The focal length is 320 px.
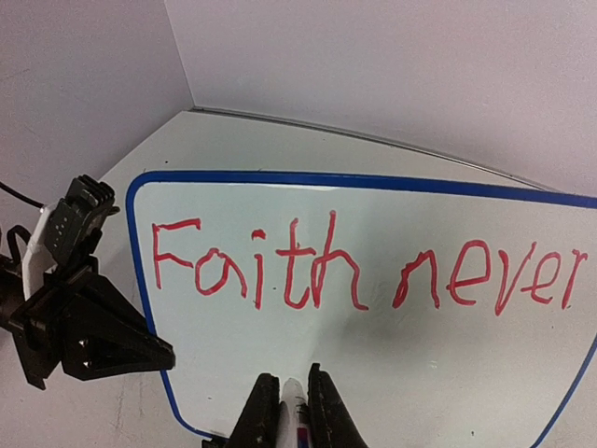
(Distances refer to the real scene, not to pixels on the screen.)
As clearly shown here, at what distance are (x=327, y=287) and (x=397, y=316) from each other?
4.0cm

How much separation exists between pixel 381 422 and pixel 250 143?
1.566 ft

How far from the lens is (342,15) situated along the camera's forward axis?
41.1 cm

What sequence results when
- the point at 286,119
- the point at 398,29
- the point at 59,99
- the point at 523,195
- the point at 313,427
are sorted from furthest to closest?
the point at 286,119, the point at 59,99, the point at 398,29, the point at 523,195, the point at 313,427

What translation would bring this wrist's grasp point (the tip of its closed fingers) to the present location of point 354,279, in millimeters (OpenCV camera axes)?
(29, -25, 61)

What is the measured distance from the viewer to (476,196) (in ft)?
0.424

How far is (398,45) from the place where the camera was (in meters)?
0.403

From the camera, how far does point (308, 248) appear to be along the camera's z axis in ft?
0.509

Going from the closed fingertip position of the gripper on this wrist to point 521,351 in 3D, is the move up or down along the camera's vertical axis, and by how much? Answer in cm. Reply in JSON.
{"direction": "down", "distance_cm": 2.2}

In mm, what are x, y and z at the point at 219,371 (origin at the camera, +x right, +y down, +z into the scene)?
(-47, 96, 194)

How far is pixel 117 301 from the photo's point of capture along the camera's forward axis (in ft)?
0.663

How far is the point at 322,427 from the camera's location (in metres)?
0.065

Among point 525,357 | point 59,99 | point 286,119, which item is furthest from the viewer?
point 286,119

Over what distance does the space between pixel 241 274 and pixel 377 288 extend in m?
0.071

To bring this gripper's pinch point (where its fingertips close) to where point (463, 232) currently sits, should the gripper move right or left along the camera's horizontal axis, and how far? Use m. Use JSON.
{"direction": "right", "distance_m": 0.078}

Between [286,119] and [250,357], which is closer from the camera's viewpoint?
[250,357]

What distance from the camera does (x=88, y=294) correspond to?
0.631 feet

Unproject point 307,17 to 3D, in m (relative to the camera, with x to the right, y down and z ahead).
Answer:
(0.026, -0.333, 0.441)

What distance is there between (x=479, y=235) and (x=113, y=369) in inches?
9.57

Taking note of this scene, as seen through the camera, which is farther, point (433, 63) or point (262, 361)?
point (433, 63)

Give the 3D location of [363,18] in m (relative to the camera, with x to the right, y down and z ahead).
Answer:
(0.107, -0.305, 0.399)

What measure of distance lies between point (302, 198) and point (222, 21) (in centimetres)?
54.5

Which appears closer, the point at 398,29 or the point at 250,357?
the point at 250,357

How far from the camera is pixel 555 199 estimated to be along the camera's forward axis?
119mm

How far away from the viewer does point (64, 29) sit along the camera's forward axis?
384mm

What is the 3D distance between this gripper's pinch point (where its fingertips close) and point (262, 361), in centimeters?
9.7

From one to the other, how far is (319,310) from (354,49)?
433 mm
